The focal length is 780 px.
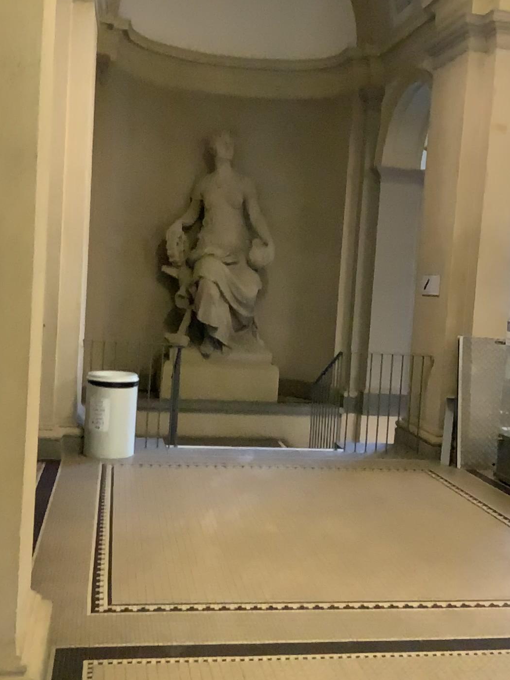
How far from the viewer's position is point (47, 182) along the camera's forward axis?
2.98 m

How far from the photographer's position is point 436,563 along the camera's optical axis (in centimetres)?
466

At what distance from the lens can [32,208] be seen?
269cm

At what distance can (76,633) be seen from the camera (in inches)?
140

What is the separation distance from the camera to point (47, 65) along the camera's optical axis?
2.76 metres

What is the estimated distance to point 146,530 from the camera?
4.98 metres

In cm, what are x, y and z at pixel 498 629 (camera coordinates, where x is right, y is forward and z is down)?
(119, 384, 141)

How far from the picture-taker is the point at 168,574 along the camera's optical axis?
4.28 metres

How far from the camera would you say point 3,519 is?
9.16ft

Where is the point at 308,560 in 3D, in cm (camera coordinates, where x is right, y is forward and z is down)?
(31, 462, 129)

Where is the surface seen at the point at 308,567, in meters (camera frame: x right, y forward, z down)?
(0.30, 4.50, 1.30)

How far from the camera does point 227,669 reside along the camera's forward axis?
3.31 metres
